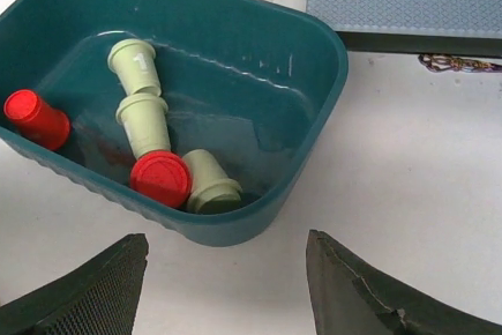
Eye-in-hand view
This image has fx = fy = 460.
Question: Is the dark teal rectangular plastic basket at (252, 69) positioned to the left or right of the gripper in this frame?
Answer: right

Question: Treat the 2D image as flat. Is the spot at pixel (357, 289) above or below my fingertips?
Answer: below

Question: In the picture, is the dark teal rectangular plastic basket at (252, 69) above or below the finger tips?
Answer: above

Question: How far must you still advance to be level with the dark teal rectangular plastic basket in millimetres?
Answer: 210

